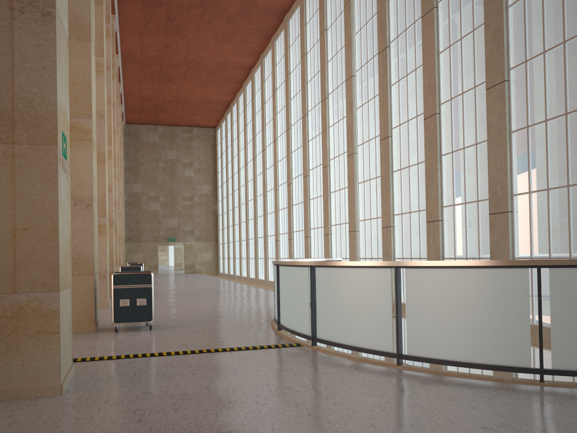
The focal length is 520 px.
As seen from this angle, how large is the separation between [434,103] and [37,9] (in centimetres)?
1300

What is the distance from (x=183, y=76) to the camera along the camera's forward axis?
44.9 m

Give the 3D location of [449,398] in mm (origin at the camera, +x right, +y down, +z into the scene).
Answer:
(2098, 2363, 6634)

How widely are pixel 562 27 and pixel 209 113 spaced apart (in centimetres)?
4705

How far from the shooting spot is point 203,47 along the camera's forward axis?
39009 millimetres

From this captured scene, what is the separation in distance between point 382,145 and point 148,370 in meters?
14.8

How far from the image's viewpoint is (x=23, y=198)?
23.7ft

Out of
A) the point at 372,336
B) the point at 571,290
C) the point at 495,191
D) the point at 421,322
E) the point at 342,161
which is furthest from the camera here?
the point at 342,161

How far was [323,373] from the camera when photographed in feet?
26.9

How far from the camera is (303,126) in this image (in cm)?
3059

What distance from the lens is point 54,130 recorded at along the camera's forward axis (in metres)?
7.41

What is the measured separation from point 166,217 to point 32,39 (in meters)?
54.2

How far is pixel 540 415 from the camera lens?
5.89m

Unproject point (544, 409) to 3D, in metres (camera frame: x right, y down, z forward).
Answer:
(3.06, 2.30, 6.11)

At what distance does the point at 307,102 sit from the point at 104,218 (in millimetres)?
14718

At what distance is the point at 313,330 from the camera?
10583 millimetres

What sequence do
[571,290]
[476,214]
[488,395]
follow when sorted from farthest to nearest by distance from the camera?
[476,214] → [571,290] → [488,395]

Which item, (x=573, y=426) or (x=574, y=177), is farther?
(x=574, y=177)

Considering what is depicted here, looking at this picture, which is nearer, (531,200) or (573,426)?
(573,426)

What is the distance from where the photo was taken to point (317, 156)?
94.1ft

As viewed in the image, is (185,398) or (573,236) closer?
(185,398)

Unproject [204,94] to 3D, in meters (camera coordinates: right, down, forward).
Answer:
(-7.99, -11.53, 50.17)

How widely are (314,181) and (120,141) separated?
77.6 feet
